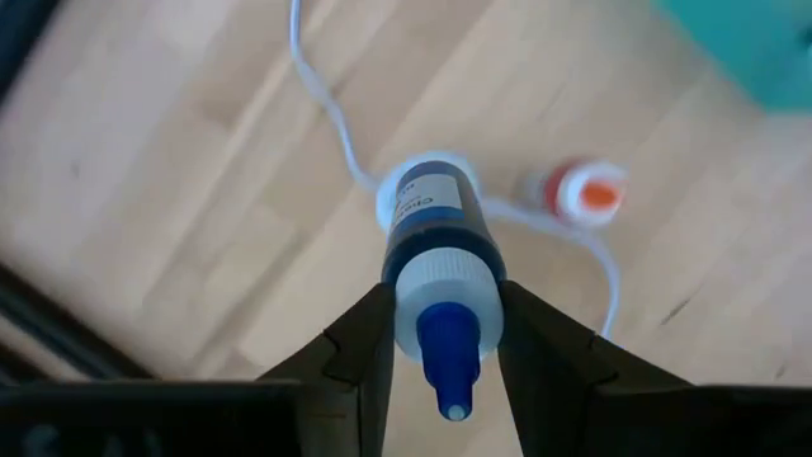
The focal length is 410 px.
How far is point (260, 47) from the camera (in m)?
0.282
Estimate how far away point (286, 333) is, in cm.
30.7
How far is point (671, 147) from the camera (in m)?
0.279
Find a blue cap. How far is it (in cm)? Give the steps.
Position in the image: (447, 321)
Edge pixels: (448, 302), (448, 419)
Size in pixels = 419 - 302 = 117 px
Real size ≈ 2.4 cm
Distance from the camera = focal length × real size / size in pixels = 410 × 2.4 / 117 = 8.4 cm
